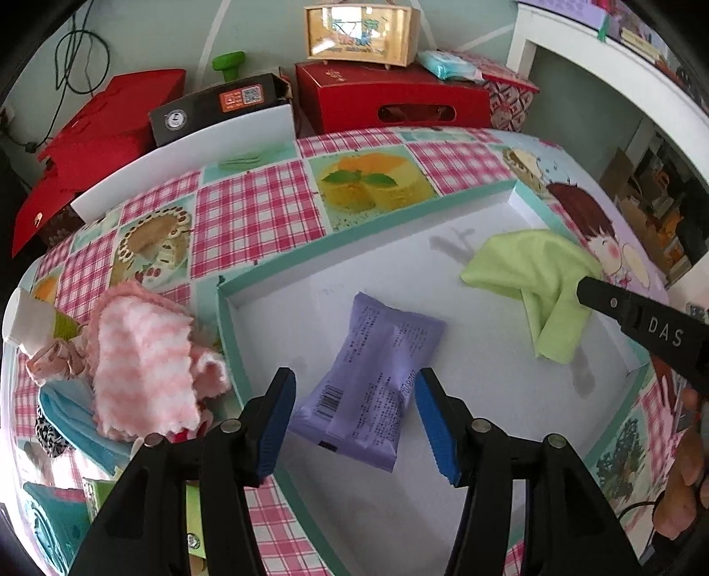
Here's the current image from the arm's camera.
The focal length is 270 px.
Input: Could you estimate how much farther point 460,99 is from the camera than point 514,237?
Output: 18.5 cm
Input: Distance of point 540,107 from camera < 30 cm?
Output: no
Input: Give me the depth of point 276,403.
Output: 9.3 cm
Input: From where the camera stands, is point 465,296 or point 217,99 closer?
Output: point 465,296
